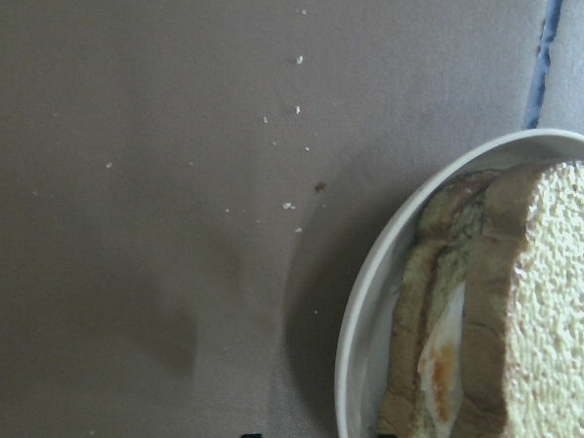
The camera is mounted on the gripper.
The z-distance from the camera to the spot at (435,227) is 18.8cm.
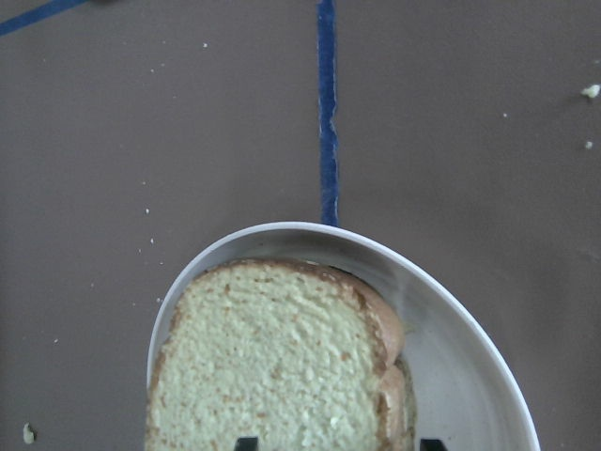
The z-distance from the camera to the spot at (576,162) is 16.4cm.
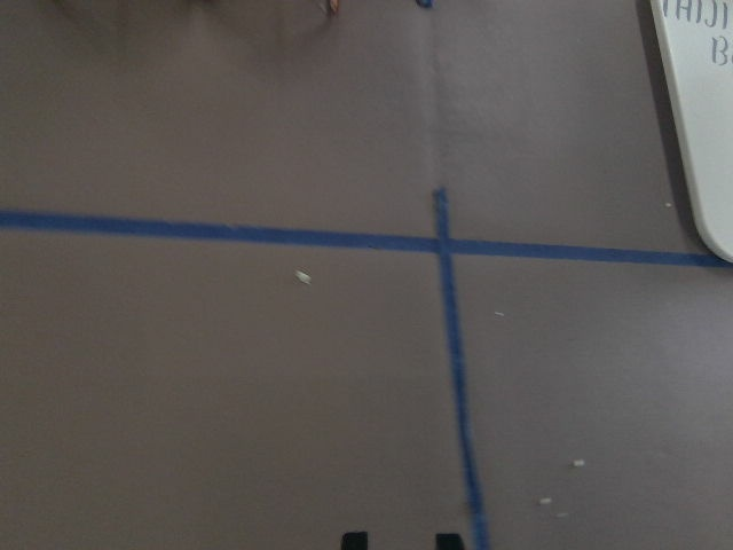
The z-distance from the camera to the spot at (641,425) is 35.3cm.
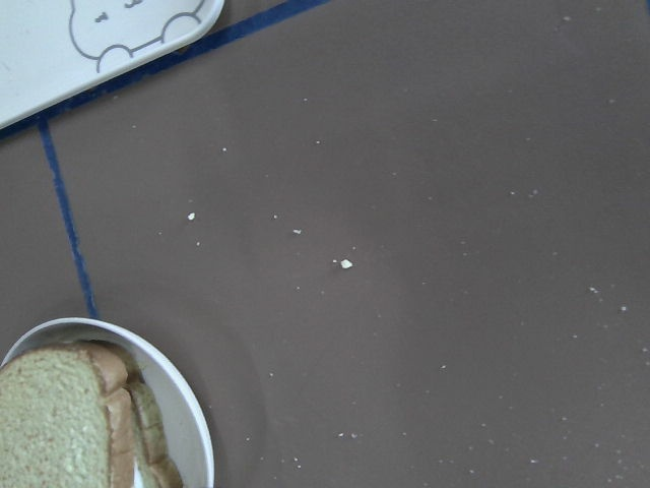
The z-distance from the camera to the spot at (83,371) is 31.3cm.
